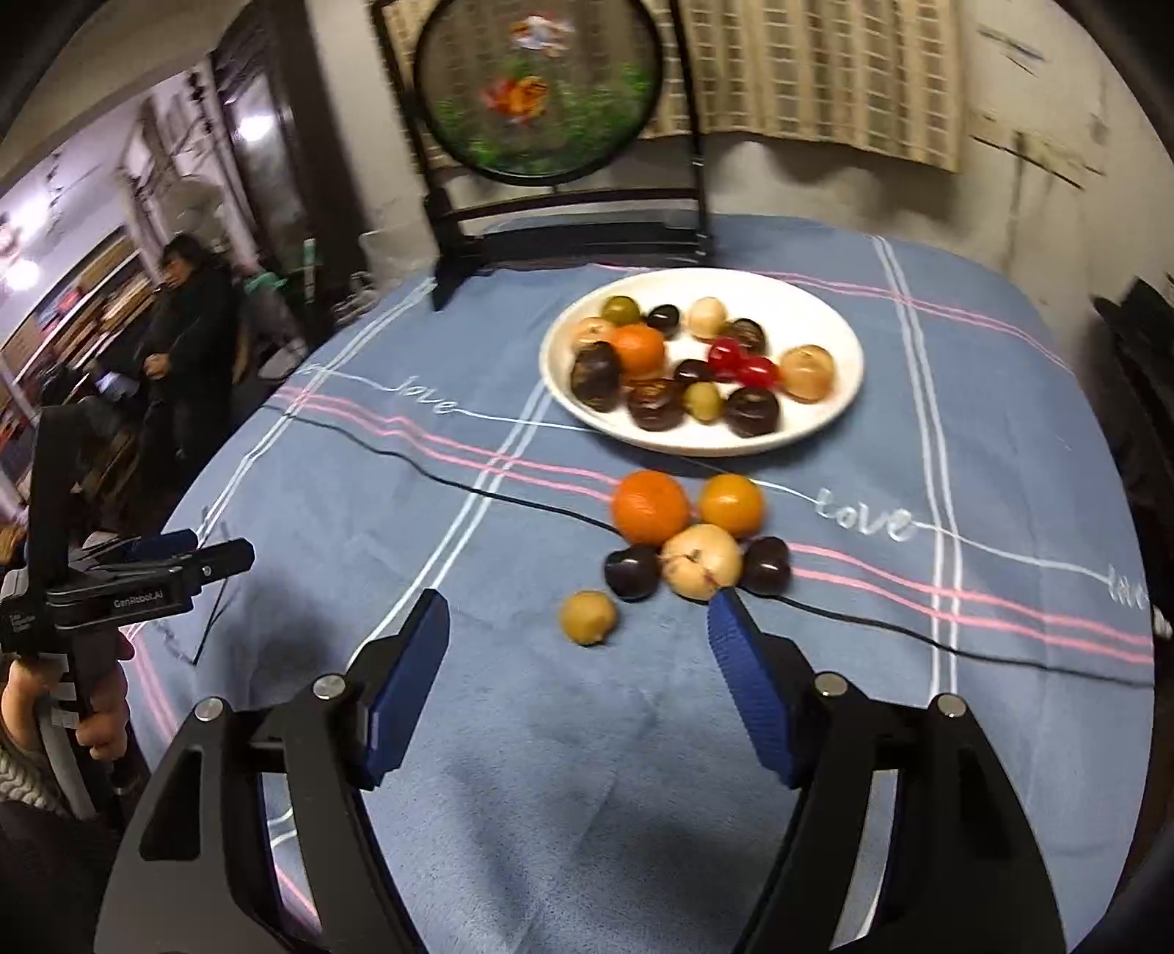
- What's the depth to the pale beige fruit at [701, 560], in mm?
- 219 millimeters, roughly.
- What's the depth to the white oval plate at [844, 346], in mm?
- 301 millimeters, roughly.
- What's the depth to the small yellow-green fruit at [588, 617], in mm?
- 218 millimeters, roughly.
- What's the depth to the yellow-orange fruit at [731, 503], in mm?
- 235 millimeters, roughly.
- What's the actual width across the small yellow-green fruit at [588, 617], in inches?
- Maybe 1.2 inches.
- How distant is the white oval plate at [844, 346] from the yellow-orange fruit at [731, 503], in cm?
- That's roughly 18.6 centimeters.
